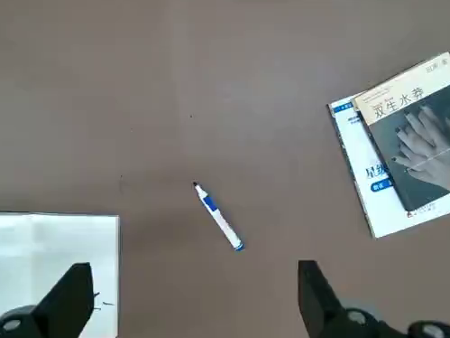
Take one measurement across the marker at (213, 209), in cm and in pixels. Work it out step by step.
Actual size ≈ 13.6 cm
Edge pixels: (194, 183), (241, 249)
Apparent size = √((241 - 194)² + (249 - 183)²) = 81 px
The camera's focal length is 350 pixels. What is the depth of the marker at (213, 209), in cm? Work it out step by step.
Depth = focal length × actual size / apparent size = 350 × 13.6 / 81 = 58.8 cm
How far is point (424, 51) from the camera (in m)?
0.585
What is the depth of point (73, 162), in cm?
59.3
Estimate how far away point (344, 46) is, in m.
0.586
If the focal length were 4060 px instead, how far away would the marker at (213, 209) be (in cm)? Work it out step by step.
Depth = focal length × actual size / apparent size = 4060 × 13.6 / 81 = 681.7 cm
